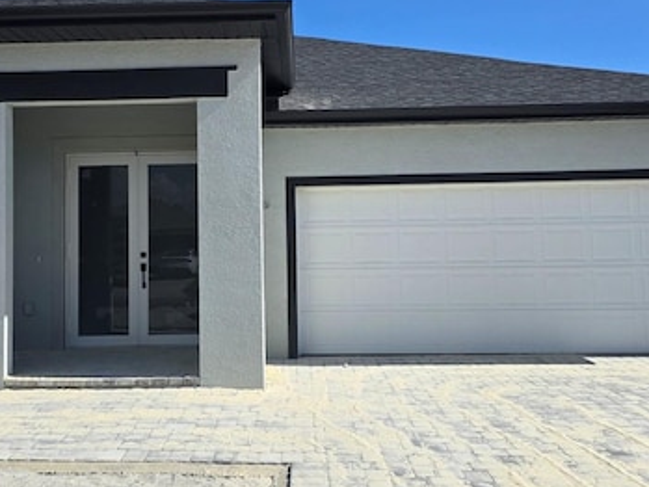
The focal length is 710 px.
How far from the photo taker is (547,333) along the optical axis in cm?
985

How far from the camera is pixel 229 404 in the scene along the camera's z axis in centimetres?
693

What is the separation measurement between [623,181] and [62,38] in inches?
290

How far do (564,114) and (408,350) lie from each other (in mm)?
3715

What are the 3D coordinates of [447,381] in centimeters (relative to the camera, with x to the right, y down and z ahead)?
(134, 152, 810)

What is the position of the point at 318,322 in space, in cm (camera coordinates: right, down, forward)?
(-9, 106, 973)

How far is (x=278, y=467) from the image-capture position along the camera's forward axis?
5132 millimetres

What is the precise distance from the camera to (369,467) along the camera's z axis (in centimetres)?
517

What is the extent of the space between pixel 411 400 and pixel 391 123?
3902 mm

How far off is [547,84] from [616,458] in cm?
649

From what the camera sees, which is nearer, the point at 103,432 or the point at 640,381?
the point at 103,432

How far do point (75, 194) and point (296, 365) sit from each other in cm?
382

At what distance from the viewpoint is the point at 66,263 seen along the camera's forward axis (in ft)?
31.3

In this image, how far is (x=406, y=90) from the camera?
10.4 meters

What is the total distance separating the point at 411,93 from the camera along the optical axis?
10156mm

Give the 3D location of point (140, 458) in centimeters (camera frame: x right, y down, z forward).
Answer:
(-136, 157, 523)

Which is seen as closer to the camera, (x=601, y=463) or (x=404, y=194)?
(x=601, y=463)

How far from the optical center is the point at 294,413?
6654mm

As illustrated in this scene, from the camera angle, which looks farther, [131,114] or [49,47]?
[131,114]

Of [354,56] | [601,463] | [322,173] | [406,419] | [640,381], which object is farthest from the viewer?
[354,56]

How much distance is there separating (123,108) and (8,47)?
2.07 metres

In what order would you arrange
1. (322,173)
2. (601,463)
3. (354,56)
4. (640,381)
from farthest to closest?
(354,56) → (322,173) → (640,381) → (601,463)

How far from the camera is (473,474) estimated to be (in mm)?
5031
